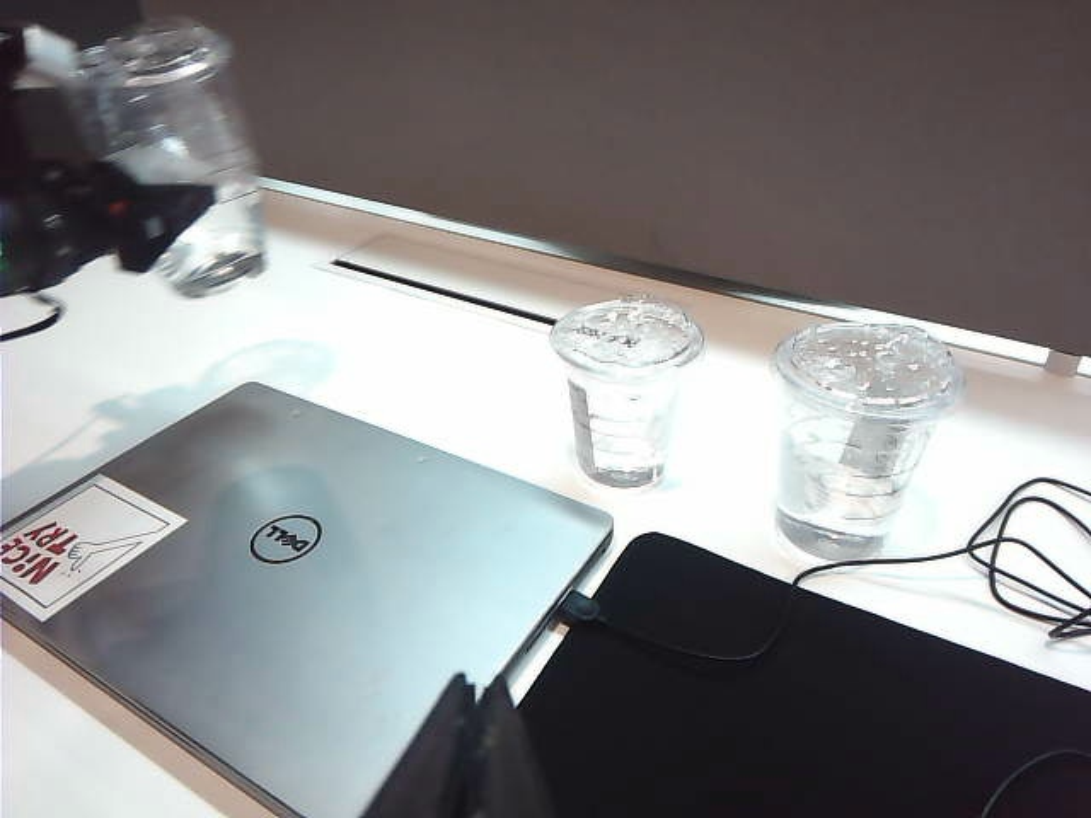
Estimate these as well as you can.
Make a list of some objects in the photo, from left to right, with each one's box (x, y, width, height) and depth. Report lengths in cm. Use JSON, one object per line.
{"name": "silver Dell laptop", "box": [0, 383, 612, 435], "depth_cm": 42.6}
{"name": "black mouse pad", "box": [520, 533, 571, 285], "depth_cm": 37.3}
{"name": "black cable", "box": [559, 477, 532, 186], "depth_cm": 47.7}

